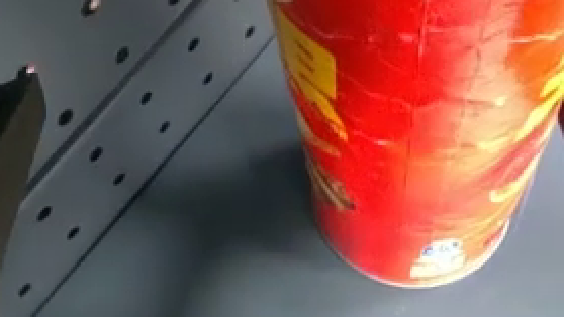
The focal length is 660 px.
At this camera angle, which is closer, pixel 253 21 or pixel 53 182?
pixel 53 182

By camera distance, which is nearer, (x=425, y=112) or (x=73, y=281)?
(x=425, y=112)

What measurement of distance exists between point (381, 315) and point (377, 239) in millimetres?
49

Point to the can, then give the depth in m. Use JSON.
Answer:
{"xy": [431, 7], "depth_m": 0.092}

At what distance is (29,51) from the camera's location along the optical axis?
0.531 feet

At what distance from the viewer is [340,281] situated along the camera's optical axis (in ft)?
0.75

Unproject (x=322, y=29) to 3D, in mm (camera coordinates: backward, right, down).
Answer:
(-109, 7, -21)

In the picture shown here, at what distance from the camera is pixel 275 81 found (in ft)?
0.85

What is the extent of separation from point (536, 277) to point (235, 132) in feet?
0.38

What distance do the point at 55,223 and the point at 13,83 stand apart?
107 millimetres

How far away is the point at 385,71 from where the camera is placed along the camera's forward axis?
0.11 meters

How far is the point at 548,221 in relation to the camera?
23.4 centimetres

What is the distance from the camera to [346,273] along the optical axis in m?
0.23

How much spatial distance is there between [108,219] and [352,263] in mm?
88

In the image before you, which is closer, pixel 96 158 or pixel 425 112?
pixel 425 112

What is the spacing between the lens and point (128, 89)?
20.4 centimetres

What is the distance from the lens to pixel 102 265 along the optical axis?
23.6cm

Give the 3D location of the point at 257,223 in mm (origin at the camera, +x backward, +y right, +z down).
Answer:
(-238, -9, 23)
